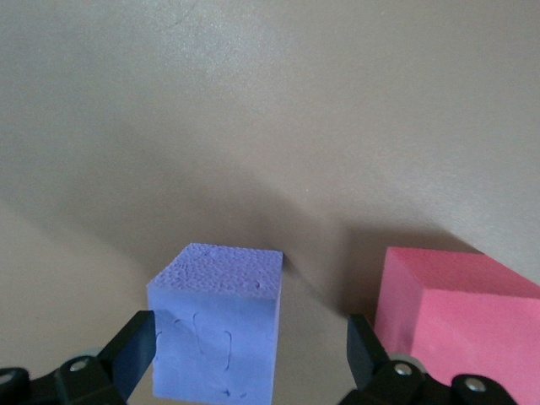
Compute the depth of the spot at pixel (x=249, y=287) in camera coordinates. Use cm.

15.5

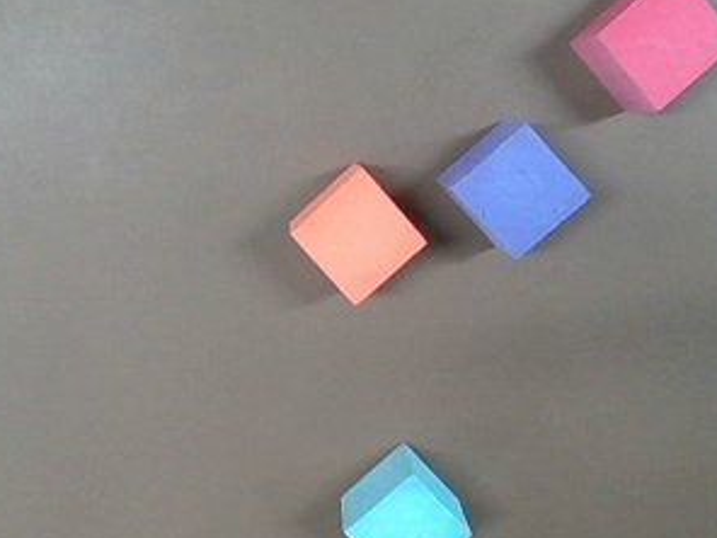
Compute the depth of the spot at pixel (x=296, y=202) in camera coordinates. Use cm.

64.1

